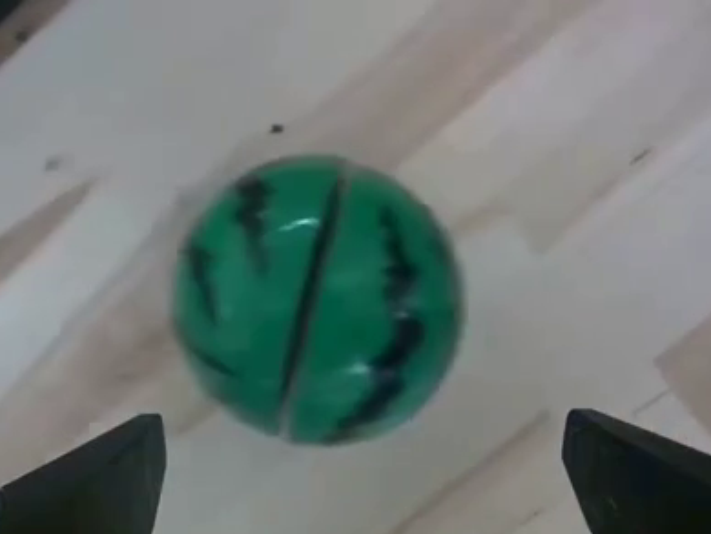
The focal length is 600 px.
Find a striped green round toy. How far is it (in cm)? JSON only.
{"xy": [318, 285], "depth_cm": 10.4}
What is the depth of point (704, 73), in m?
0.160
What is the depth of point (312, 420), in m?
0.113
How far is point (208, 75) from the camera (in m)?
0.161
